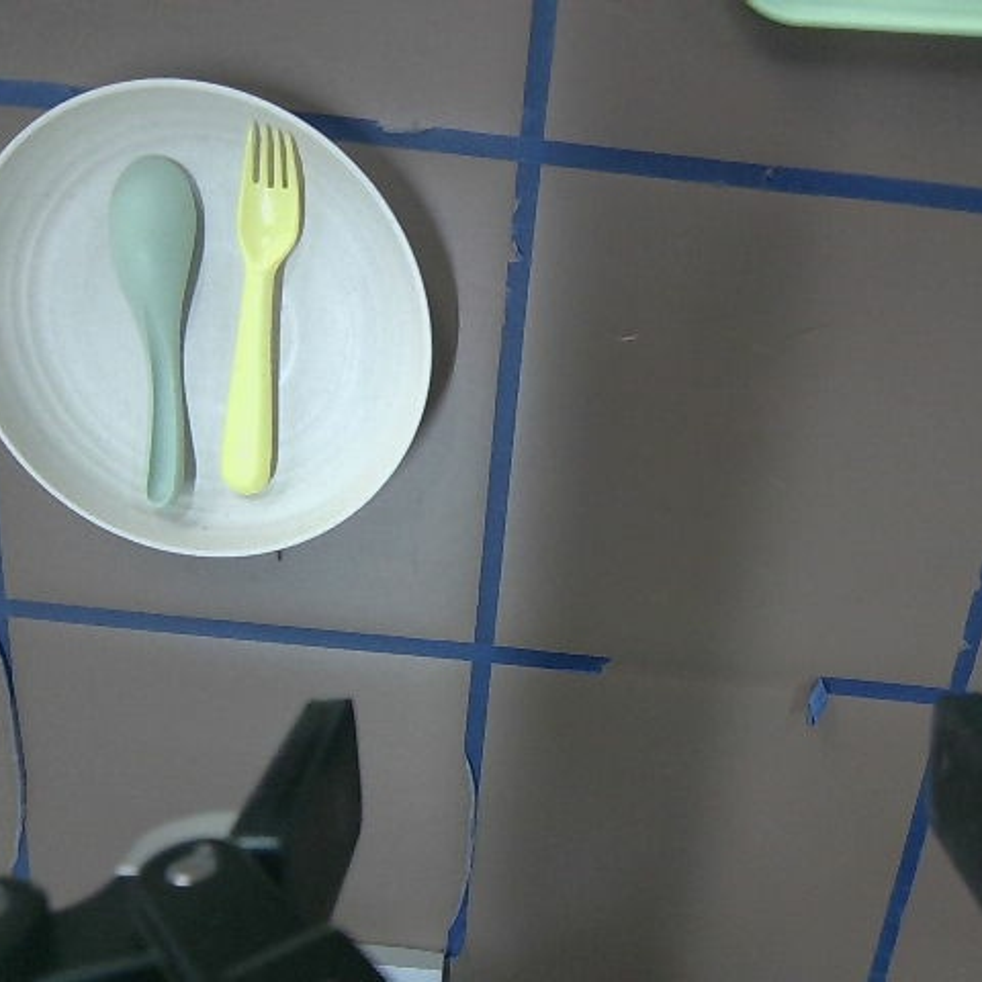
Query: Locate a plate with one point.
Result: (340, 307)
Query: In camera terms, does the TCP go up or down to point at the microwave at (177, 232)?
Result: I can't tell, because I don't see any microwave.
